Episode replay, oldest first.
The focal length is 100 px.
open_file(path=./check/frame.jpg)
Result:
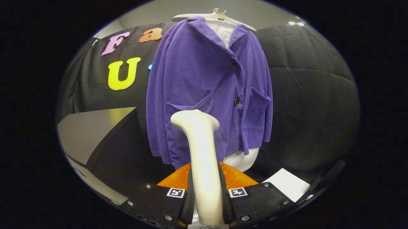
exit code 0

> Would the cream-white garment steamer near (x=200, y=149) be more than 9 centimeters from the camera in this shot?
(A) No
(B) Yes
(B) Yes
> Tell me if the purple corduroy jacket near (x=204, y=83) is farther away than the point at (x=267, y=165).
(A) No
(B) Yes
(A) No
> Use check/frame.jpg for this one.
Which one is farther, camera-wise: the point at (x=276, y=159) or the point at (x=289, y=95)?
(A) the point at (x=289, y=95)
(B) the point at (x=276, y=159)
(B) the point at (x=276, y=159)
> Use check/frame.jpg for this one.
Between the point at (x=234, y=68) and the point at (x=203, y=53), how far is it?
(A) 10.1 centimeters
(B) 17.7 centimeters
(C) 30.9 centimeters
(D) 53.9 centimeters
(A) 10.1 centimeters
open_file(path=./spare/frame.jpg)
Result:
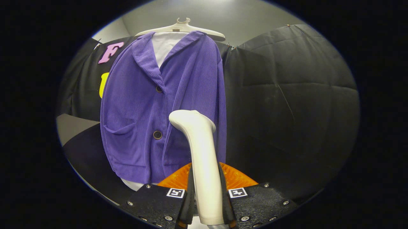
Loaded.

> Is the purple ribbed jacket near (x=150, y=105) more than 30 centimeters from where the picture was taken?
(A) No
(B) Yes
(A) No
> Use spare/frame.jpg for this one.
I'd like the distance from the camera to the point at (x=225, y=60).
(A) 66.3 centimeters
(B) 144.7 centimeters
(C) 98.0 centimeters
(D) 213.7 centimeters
(C) 98.0 centimeters
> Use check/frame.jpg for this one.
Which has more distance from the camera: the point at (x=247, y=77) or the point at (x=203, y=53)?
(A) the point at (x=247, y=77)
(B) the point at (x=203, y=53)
(A) the point at (x=247, y=77)
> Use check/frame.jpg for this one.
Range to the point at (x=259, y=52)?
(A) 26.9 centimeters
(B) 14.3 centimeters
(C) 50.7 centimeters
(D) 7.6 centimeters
(A) 26.9 centimeters
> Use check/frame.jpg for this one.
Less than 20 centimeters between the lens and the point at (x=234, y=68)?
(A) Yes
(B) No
(B) No
